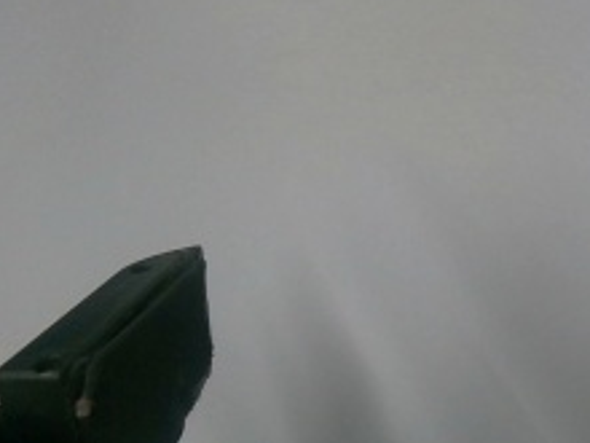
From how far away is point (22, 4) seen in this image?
285 mm

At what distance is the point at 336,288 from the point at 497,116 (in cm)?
8.2

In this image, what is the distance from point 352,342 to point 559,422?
0.055 meters

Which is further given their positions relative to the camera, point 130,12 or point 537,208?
point 130,12

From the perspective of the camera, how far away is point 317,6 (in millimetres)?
244

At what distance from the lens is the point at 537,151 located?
0.577 feet

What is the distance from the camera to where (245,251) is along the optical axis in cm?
17.7

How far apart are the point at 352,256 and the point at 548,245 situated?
0.056m

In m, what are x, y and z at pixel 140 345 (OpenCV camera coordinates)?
(-0.019, 0.015, 0.076)

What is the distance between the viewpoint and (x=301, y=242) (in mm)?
174

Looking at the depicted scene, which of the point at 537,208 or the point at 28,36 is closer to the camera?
the point at 537,208

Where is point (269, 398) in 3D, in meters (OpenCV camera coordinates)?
(-0.006, 0.045, 0.148)

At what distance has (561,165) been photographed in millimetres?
171

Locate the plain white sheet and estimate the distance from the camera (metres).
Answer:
[430,127], 0.191 metres

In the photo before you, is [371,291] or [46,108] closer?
[371,291]

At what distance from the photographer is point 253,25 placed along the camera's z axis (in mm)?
244

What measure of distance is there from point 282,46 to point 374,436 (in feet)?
0.505

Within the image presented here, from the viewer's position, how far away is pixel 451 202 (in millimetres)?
171
